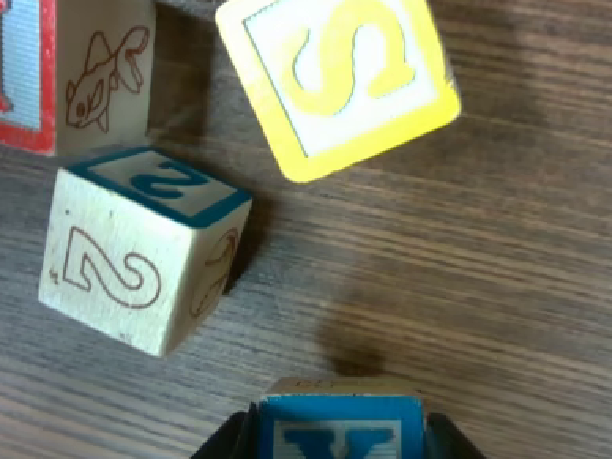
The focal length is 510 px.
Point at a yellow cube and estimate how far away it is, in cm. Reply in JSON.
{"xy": [325, 29], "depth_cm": 7.4}
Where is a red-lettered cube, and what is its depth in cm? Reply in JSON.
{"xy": [32, 40], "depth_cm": 8.4}
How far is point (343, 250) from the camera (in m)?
0.118
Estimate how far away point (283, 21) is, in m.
0.074
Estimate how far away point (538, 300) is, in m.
0.112
